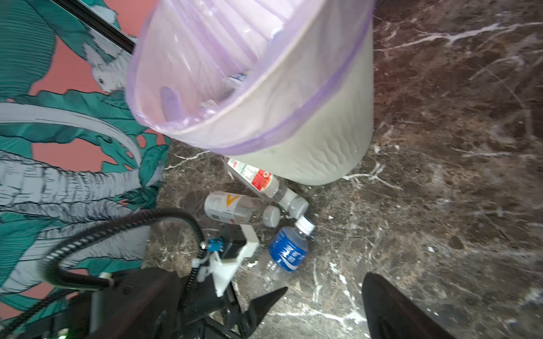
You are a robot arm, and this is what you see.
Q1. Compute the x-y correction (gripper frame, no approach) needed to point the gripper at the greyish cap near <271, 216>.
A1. 0.9 cm to the right, 15.4 cm down.

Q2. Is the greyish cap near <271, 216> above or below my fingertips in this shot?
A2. Above.

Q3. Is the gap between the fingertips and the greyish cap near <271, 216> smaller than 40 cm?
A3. Yes.

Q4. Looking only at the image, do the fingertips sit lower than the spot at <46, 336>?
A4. No.

